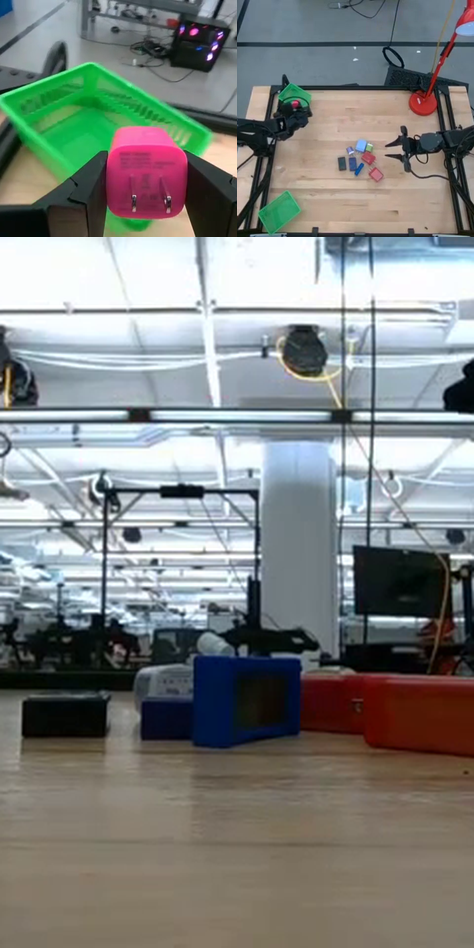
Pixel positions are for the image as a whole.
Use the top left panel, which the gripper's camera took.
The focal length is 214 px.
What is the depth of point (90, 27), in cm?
276.9
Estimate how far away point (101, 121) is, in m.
0.252
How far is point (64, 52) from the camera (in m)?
0.305
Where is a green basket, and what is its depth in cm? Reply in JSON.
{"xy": [75, 109], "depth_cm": 25.1}
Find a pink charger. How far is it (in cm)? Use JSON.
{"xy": [146, 172], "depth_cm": 8.6}
